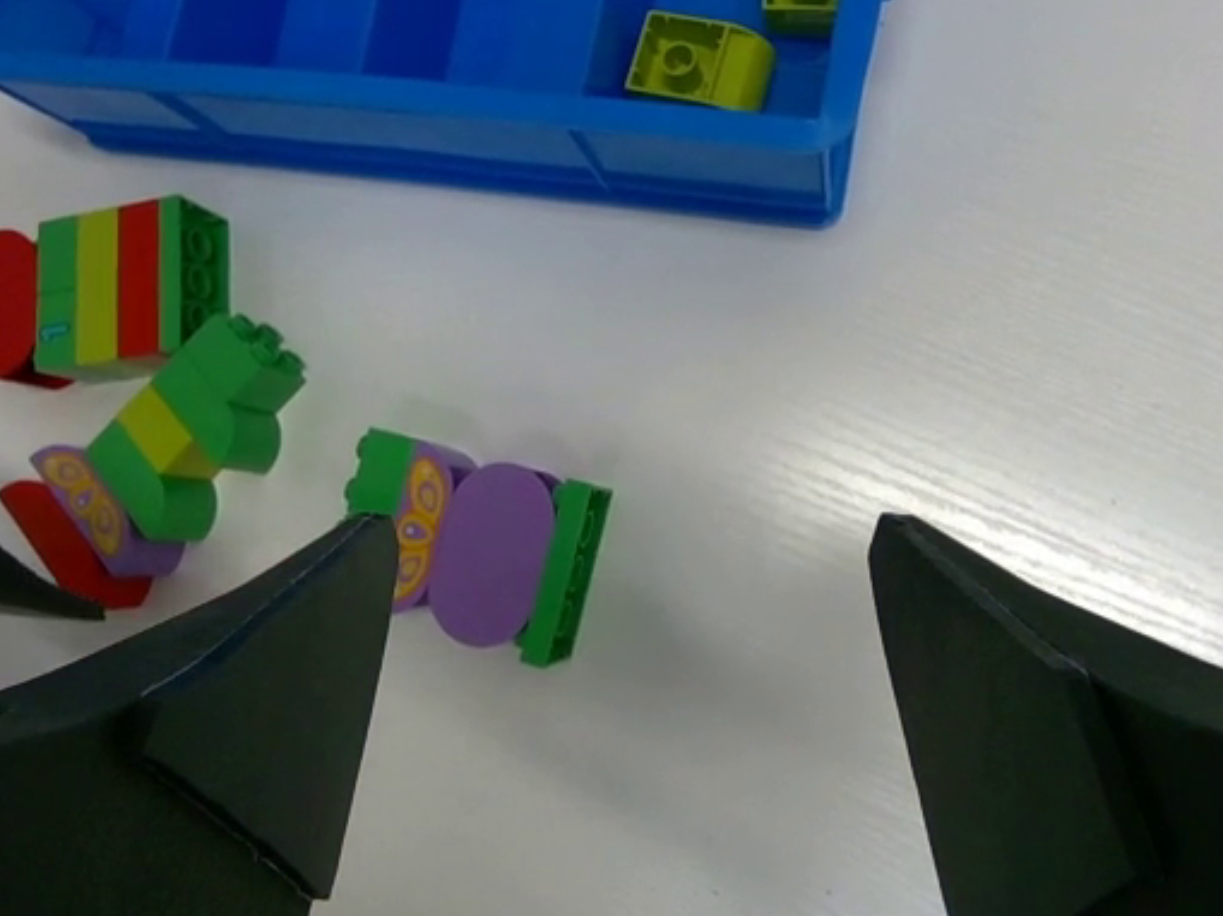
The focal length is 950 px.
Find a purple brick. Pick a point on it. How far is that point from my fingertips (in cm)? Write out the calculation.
Where the fingertips would meet: pixel (631, 533), depth: about 14.9 cm
Purple brick: pixel (128, 554), depth: about 35.4 cm
Forward = object depth - fingertip depth = 35.4 - 14.9 = 20.5 cm
Right of the fingertips: about -19.4 cm
Down from the fingertips: about 3.8 cm
Total distance = sqrt(forward^2 + right^2 + down^2) = sqrt(20.5^2 + (-19.4)^2 + 3.8^2) = 28.5 cm
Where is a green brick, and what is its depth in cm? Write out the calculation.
Location: (549, 638)
Opposite edges: (540, 667), (587, 483)
Apparent size = sqrt((587 - 540)^2 + (667 - 483)^2) = 190 px
Real size: about 6.3 cm
Depth = focal length * real size / apparent size = 950 * 6.3 / 190 = 31.5 cm
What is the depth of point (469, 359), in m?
0.368
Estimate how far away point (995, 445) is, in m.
0.323
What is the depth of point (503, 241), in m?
0.373
